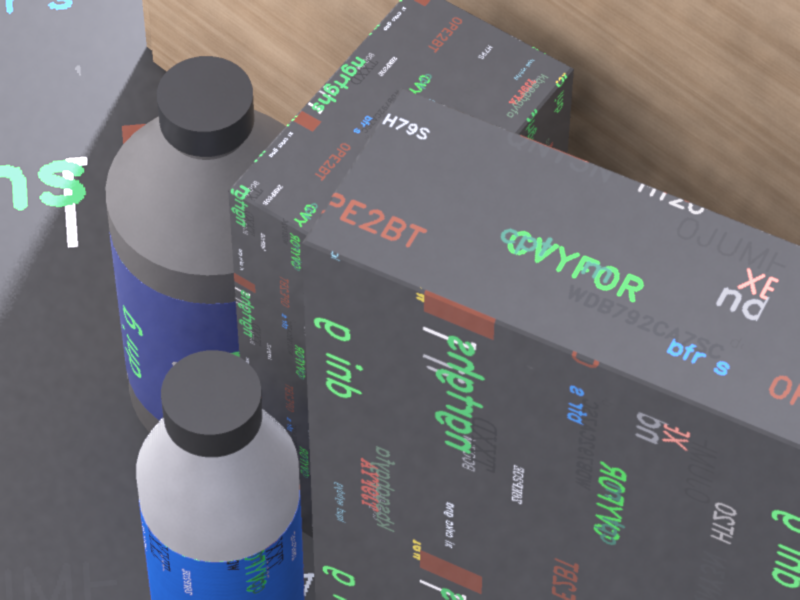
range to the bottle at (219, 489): 976 millimeters
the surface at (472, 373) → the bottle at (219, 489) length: 173 millimeters
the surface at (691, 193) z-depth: 1008 millimeters
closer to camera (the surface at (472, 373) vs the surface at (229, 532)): The surface at (472, 373)
